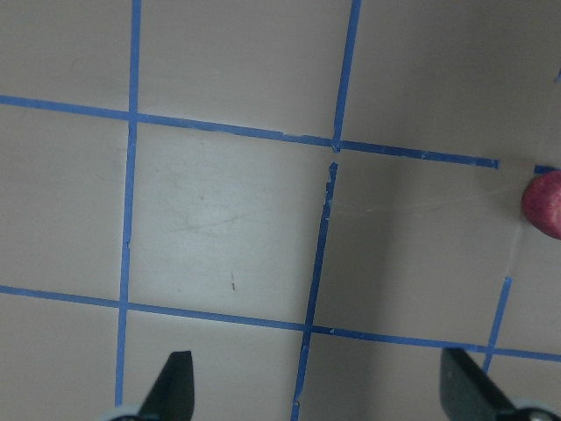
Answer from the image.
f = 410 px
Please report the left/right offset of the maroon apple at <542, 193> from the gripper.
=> About 10.7 inches to the right.
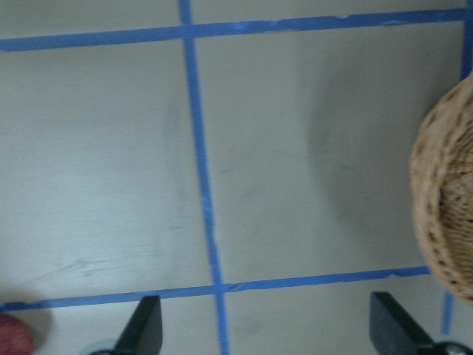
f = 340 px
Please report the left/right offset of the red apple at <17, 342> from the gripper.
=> About 8.9 inches to the left.
